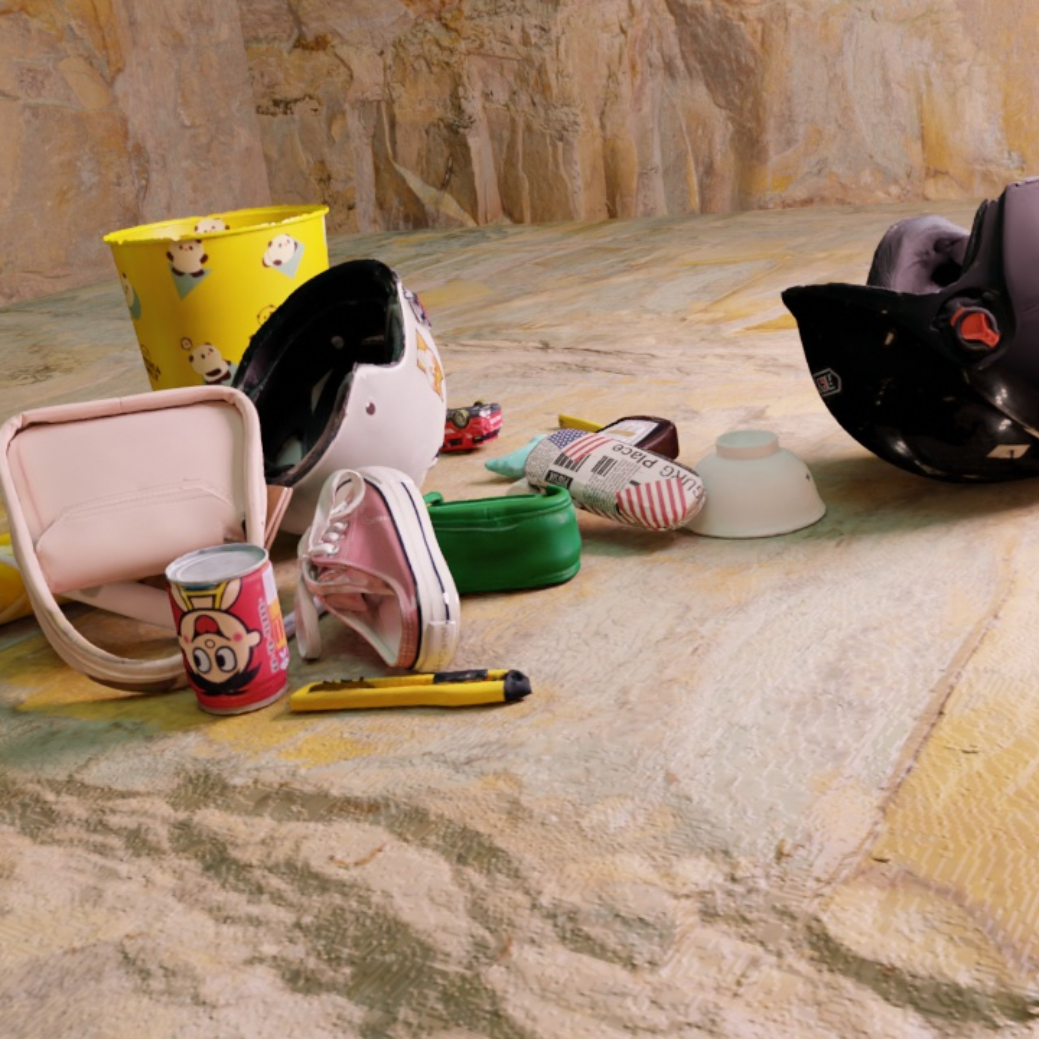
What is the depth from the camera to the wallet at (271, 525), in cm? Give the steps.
Edge pixels: (150, 585), (282, 486)
Actual size across the view ≈ 12.9 cm
Apparent size = √((282 - 150)² + (585 - 486)²) = 165 px
Focal length ≈ 1320 px
Depth = focal length · actual size / apparent size = 1320 · 12.9 / 165 = 103.2 cm
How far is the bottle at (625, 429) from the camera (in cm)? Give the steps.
Edge pixels: (486, 464), (677, 434)
Actual size across the view ≈ 17.2 cm
Apparent size = √((677 - 486)² + (464 - 434)²) = 193 px
Depth = focal length · actual size / apparent size = 1320 · 17.2 / 193 = 117.6 cm
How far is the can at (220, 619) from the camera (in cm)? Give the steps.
Edge pixels: (214, 545), (248, 713)
Actual size across the view ≈ 10.9 cm
Apparent size = √((248 - 214)² + (713 - 545)²) = 171 px
Depth = focal length · actual size / apparent size = 1320 · 10.9 / 171 = 84.1 cm
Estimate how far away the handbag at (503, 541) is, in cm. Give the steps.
Edge pixels: (438, 543), (580, 538)
Actual size across the view ≈ 10.9 cm
Apparent size = √((580 - 438)² + (543 - 538)²) = 142 px
Depth = focal length · actual size / apparent size = 1320 · 10.9 / 142 = 101.3 cm
